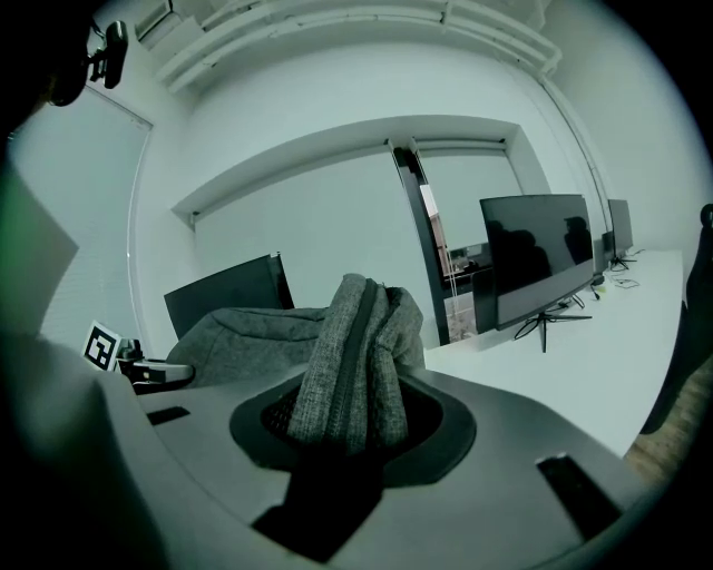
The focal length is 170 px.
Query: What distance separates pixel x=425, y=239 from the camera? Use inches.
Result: 30.8 inches
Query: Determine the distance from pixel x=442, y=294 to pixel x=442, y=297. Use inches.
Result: 0.7 inches
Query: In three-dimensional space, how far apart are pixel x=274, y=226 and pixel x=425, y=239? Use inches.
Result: 29.9 inches
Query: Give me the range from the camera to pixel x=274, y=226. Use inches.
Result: 31.0 inches
